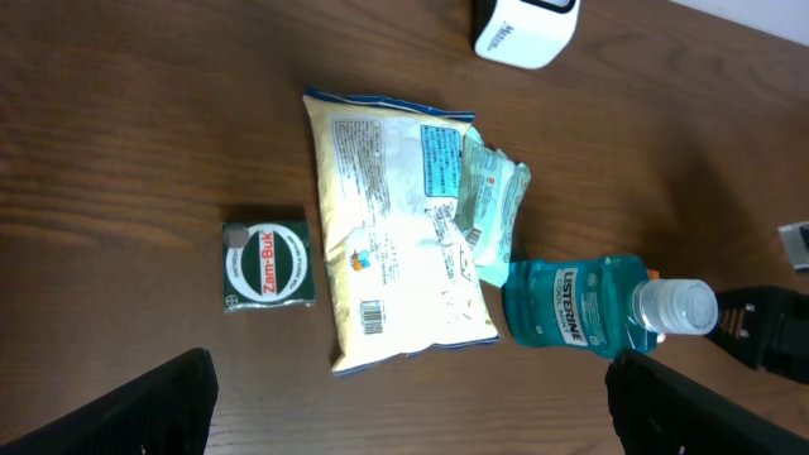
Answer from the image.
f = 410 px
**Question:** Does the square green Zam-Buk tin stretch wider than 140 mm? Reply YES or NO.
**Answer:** NO

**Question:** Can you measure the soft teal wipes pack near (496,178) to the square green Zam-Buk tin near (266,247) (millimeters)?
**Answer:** 199

